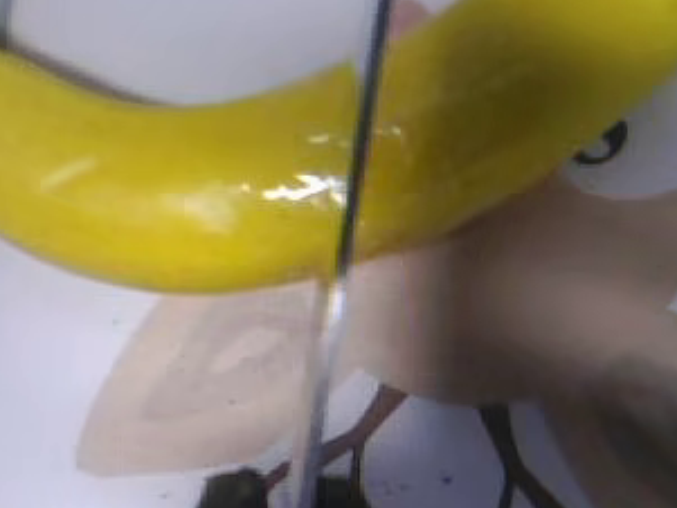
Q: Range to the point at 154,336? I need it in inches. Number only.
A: 8.7
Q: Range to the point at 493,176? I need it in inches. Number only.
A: 7.3
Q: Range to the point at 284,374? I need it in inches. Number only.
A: 8.5
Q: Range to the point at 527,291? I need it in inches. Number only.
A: 8.4
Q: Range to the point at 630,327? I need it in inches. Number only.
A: 8.3
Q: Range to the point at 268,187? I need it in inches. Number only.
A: 7.3
